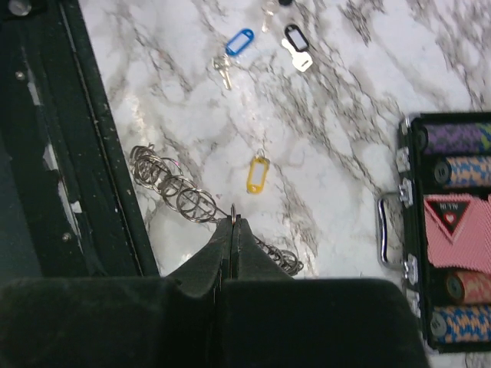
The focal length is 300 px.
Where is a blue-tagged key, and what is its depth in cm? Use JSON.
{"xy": [244, 37], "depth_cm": 42.6}
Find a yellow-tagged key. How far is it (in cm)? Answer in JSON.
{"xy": [259, 164], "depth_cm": 41.1}
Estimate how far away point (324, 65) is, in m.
0.43
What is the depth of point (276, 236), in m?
0.41
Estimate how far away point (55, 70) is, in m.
0.43
